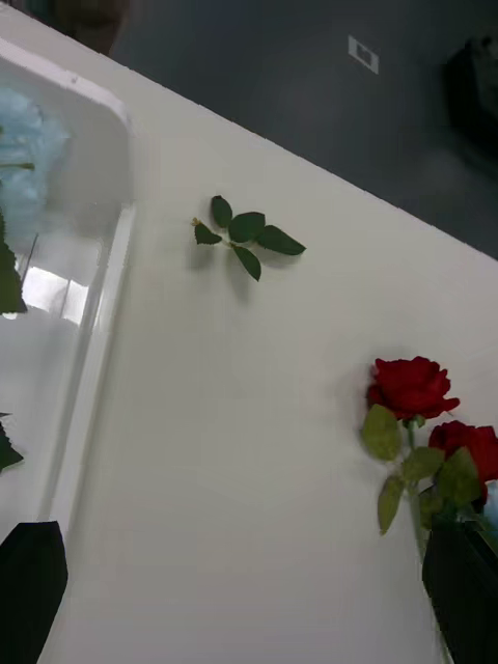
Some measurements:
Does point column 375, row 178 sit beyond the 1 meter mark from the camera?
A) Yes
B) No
A
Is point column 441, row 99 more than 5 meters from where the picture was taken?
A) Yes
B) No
B
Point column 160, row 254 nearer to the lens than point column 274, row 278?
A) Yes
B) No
A
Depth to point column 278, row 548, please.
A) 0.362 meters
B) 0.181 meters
A
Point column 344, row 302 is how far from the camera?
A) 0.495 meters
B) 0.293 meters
A
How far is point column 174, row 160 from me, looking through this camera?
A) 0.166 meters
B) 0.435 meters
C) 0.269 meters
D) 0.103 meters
B
